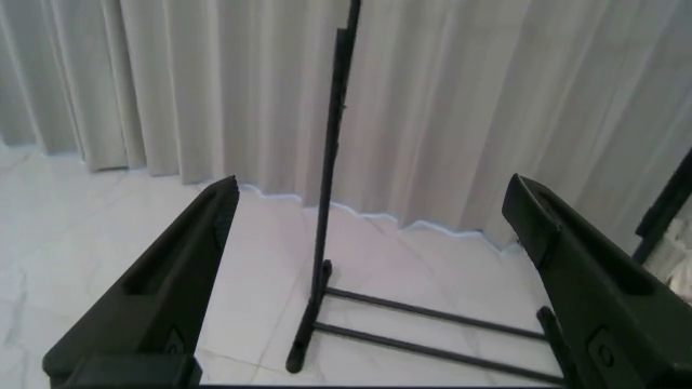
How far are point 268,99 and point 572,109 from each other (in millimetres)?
1080

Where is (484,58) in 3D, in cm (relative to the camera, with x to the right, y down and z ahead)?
(47.7, -47.1, 118.9)

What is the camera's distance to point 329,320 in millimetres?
993

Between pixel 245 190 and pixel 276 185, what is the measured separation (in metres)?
0.134

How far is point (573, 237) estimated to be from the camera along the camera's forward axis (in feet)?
0.526

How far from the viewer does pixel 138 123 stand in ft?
4.815

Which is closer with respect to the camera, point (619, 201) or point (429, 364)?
point (429, 364)

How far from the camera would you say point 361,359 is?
2.943 ft

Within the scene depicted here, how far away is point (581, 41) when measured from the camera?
109.2cm

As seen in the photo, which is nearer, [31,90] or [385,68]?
[385,68]

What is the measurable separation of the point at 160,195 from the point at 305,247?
649 millimetres

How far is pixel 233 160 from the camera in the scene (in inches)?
58.56

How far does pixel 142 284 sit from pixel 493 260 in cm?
140.9

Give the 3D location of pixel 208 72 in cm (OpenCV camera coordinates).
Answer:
(-51.8, -47.3, 132.7)

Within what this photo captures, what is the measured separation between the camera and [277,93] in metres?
1.338

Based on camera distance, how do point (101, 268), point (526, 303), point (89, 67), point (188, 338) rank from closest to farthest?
1. point (188, 338)
2. point (101, 268)
3. point (526, 303)
4. point (89, 67)

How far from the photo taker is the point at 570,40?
1104 mm

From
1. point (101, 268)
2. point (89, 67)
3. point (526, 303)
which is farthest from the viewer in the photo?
point (89, 67)

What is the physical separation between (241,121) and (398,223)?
2.523 ft

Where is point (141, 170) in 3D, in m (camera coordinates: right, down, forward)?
(-0.905, -0.121, 1.555)

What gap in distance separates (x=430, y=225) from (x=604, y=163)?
26.04 inches

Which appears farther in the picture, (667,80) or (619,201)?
(619,201)

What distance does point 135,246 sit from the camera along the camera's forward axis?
1138 millimetres
